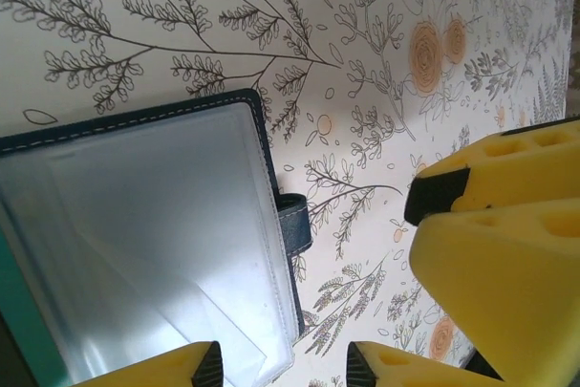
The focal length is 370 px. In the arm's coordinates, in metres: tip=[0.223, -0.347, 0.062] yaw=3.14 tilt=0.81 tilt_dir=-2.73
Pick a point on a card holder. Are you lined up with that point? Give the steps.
Card holder: pixel (154, 236)
Spot straight below the gripper: (207, 318)
Error right in the image: about -0.015 m
Error up in the image: about 0.029 m
Image right, in the arm's axes = (cos(yaw), sin(yaw)) = (cos(3.14), sin(3.14)) = (-1.000, 0.002)
Image up, in the arm's axes = (-sin(yaw), cos(yaw)) = (-0.002, -1.000)
Move = error right * image right + error up * image up = -0.015 * (-1.000, 0.002) + 0.029 * (-0.002, -1.000) = (0.015, -0.029) m
New position = tip + move = (0.223, -0.347) + (0.015, -0.029) = (0.238, -0.376) m
Distance to move = sqrt(0.015^2 + (-0.029)^2) = 0.033 m
Lined up (within 0.02 m)? 0.033 >= 0.02, so no
